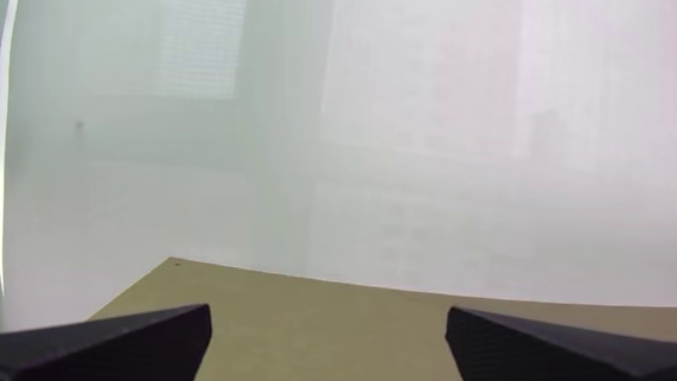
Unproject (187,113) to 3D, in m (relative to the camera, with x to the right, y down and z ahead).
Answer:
(-0.216, -0.113, 0.557)

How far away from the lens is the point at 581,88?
549mm

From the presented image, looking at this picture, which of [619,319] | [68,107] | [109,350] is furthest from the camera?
[68,107]

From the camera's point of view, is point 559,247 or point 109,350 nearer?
point 109,350

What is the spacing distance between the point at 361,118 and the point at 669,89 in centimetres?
57.4

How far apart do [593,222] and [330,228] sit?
426 millimetres

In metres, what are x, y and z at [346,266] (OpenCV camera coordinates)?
(0.012, 0.109, 0.582)

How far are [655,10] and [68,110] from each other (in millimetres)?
1038

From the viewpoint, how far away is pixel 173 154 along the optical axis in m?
0.564

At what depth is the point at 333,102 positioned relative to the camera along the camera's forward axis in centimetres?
55.5

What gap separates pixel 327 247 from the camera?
57.9cm

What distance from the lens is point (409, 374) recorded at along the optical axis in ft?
1.157

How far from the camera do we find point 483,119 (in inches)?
21.94

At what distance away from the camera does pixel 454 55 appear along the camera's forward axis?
1.792 feet

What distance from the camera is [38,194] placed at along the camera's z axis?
57.3cm

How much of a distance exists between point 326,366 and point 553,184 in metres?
0.436

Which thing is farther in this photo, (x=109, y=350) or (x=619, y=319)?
(x=619, y=319)

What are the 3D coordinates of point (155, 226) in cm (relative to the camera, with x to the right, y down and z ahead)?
(-27.5, 5.2, 57.6)

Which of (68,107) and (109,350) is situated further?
(68,107)

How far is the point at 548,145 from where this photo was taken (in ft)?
1.839

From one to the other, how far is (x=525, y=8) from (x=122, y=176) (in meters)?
0.666

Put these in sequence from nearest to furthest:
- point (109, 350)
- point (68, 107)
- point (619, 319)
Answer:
point (109, 350) < point (619, 319) < point (68, 107)

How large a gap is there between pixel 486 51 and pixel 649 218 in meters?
0.417
